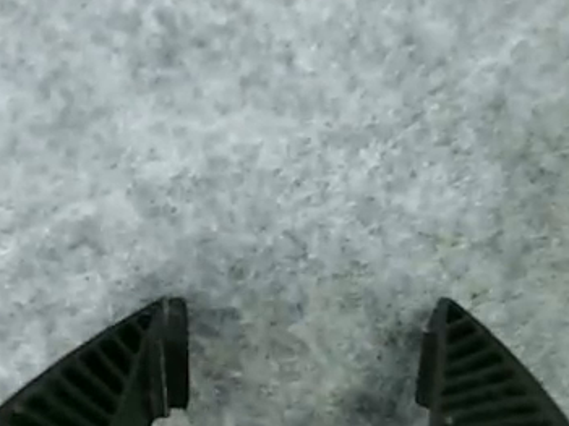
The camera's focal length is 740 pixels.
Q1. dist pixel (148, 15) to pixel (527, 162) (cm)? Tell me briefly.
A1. About 6.3 centimeters apart.

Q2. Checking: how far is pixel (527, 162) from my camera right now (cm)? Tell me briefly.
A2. That's 12.1 centimeters.

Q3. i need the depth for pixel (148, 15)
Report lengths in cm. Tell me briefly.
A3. Its depth is about 10.3 centimeters.

